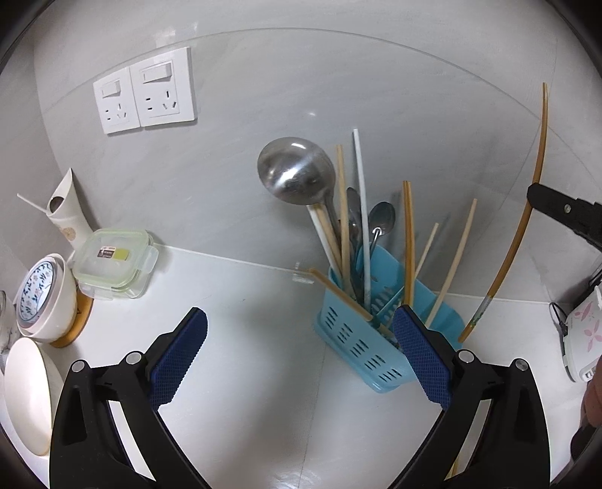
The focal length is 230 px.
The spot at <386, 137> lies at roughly 0.199 m from the camera.
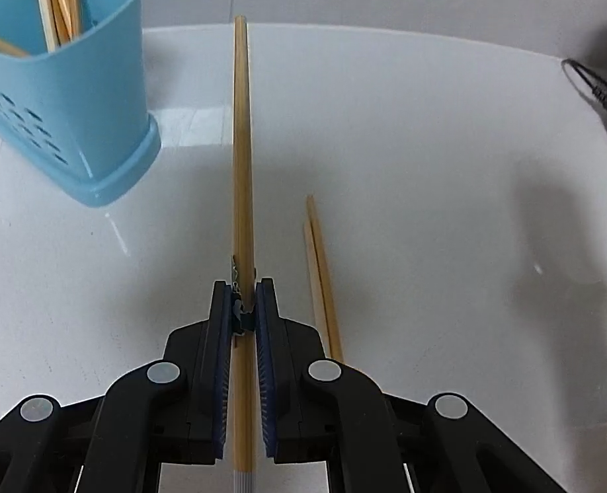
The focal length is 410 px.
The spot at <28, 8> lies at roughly 0.167 m from the camera.
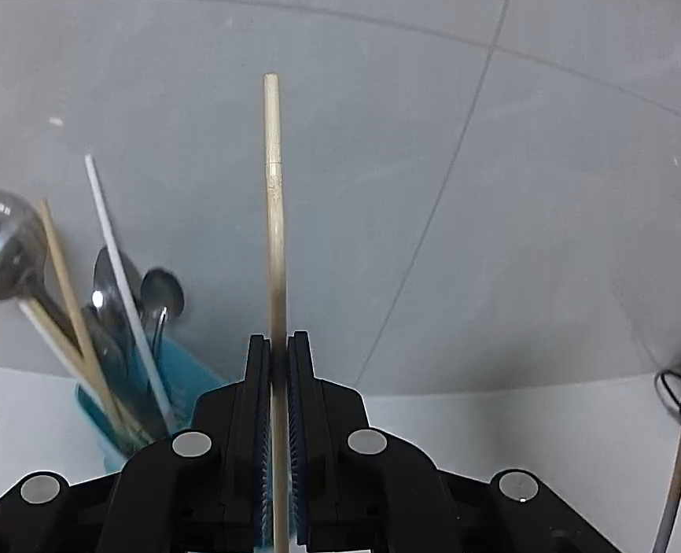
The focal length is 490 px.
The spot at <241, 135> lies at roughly 0.256 m from the camera.
